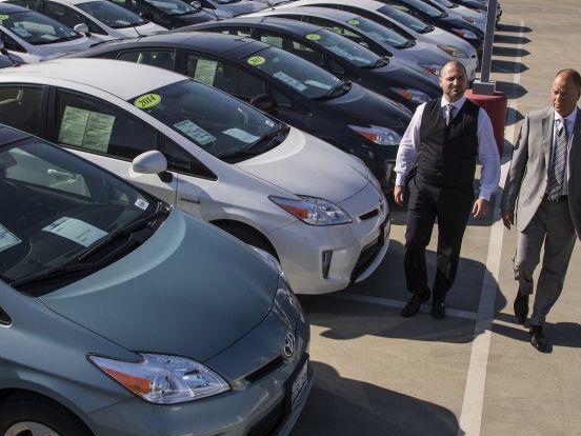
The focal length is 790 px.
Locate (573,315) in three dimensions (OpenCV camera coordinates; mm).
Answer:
(2063, 713, 5892)

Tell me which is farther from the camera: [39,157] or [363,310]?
[363,310]

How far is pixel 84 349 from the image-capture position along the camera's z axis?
10.9 feet

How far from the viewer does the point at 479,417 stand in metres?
4.51

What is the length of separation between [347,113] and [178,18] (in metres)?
7.66

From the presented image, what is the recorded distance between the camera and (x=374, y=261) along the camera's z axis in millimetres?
5934

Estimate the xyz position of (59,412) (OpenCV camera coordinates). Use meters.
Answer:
(-0.98, 0.82, 3.31)

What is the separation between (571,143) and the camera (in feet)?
16.6

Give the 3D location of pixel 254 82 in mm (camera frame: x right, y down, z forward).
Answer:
(-348, -1290, 7557)

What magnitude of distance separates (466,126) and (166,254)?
2293mm

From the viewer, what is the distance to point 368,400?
4645mm

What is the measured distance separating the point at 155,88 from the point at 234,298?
272 cm

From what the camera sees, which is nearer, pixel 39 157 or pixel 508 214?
pixel 39 157

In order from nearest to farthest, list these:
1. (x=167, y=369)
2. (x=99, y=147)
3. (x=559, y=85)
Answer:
(x=167, y=369), (x=559, y=85), (x=99, y=147)

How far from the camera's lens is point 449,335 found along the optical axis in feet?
18.0

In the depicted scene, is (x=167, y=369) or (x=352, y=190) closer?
(x=167, y=369)

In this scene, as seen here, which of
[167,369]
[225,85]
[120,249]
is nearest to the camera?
[167,369]

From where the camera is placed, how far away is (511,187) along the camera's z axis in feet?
17.6

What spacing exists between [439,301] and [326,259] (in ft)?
2.99

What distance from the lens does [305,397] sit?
402 centimetres

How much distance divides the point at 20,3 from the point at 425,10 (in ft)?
26.4

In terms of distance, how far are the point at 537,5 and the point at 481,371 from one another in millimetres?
29250

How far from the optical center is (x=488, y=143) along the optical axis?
17.4 ft
